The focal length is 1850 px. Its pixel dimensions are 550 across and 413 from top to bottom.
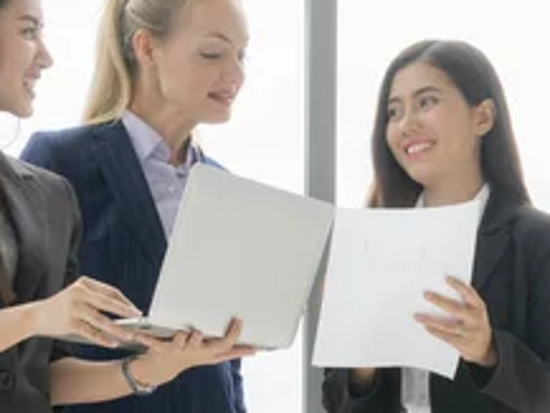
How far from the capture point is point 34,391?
2540mm

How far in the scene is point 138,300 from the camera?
2.93m

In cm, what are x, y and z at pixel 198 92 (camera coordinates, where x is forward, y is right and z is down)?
(302, -12, -18)

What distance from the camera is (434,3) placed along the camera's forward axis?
11.8ft

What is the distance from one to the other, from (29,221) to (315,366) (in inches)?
29.1

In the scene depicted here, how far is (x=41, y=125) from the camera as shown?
3463mm

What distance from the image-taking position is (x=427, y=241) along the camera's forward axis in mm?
2851

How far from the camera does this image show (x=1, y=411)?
2480 mm

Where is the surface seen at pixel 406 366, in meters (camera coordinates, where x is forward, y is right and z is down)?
(2.93, 0.21, 0.25)

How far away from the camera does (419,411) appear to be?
3058 mm

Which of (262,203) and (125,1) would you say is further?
(125,1)

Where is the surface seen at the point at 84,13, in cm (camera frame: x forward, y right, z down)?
(353, -35, -36)

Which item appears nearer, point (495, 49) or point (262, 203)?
point (262, 203)

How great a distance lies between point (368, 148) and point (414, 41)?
10.5 inches

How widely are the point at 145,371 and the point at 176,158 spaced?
51 cm

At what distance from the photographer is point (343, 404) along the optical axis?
10.1 feet

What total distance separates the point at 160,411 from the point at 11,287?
424mm

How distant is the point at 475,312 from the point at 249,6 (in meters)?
1.02

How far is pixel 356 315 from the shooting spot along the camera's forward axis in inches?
114

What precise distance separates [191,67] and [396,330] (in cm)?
55

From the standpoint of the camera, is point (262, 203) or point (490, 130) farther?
point (490, 130)
